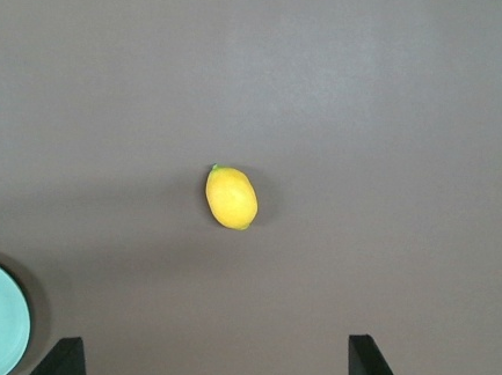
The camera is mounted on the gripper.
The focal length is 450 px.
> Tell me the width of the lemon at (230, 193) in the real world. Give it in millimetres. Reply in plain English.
In reality, the lemon at (230, 193) is 65 mm wide.
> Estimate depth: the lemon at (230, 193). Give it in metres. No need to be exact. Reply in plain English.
Looking through the camera, the lemon at (230, 193) is about 0.57 m away.
